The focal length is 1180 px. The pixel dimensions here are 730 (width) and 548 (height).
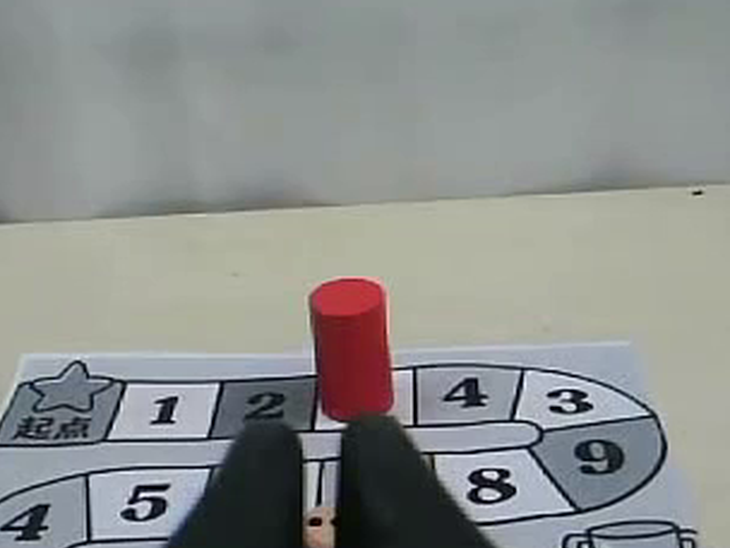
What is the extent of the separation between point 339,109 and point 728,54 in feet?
0.732

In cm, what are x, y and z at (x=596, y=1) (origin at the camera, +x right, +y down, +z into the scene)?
(13.0, -15.3, 67.3)

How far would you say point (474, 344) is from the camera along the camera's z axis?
0.572m

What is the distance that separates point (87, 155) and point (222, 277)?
140 mm

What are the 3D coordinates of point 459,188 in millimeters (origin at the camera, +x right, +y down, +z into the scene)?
(58, -53, 734)

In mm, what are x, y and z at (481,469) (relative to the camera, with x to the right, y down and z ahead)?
(46, 79, 485)

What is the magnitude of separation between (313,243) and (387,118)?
0.299 ft

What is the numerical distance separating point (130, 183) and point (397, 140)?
171 millimetres

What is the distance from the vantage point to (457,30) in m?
0.683

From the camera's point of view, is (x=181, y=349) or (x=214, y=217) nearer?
(x=181, y=349)

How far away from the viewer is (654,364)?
0.547 m

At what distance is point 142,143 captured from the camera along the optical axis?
0.725 metres

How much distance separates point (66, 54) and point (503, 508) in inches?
15.62

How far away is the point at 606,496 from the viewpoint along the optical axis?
0.465m

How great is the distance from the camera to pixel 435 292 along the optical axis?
24.61 inches

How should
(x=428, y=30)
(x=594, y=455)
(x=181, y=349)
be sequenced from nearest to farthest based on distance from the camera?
(x=594, y=455) < (x=181, y=349) < (x=428, y=30)

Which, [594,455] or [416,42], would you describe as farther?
[416,42]

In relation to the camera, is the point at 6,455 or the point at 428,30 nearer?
the point at 6,455

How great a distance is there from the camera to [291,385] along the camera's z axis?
1.812ft

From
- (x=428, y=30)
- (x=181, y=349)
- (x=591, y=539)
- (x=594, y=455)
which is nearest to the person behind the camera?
(x=591, y=539)

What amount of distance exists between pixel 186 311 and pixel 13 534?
0.182 m

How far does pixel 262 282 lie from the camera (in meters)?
0.649

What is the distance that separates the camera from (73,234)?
72.9 centimetres
